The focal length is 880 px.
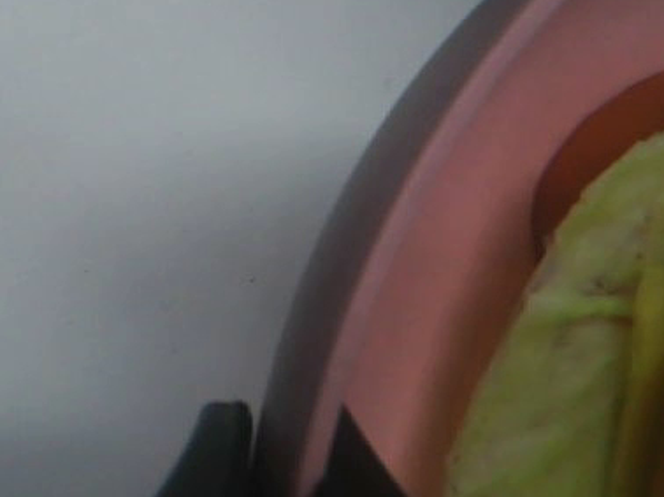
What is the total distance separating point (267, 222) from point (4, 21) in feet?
0.323

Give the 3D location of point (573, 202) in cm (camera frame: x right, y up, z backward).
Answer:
(3.5, 0.7, -13.1)

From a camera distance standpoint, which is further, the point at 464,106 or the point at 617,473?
the point at 617,473

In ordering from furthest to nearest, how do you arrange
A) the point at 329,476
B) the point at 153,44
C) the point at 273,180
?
1. the point at 273,180
2. the point at 153,44
3. the point at 329,476

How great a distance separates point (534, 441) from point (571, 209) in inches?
1.34

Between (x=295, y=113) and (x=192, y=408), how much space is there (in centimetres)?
9.9

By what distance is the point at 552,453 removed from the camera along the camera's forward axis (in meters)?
0.129

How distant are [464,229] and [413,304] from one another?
0.045 feet

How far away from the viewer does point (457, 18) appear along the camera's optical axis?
0.317m

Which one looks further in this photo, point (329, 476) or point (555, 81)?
point (555, 81)

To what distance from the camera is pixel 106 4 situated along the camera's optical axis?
247mm

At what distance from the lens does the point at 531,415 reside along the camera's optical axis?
13.0 centimetres

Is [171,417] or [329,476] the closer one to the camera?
[329,476]

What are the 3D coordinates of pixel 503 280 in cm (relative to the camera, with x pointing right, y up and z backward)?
(2.6, -0.5, -13.8)

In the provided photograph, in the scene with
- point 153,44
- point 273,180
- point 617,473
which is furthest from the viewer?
point 273,180

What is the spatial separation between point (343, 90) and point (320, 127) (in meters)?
0.015

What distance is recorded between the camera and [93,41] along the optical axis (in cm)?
24.5

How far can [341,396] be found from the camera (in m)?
0.097

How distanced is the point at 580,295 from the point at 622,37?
4.1cm

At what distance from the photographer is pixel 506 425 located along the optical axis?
5.17 inches

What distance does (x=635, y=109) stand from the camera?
136 mm

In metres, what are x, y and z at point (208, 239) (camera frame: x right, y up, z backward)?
(-0.038, 0.003, -0.268)

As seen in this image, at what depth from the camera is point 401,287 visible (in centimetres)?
13.0
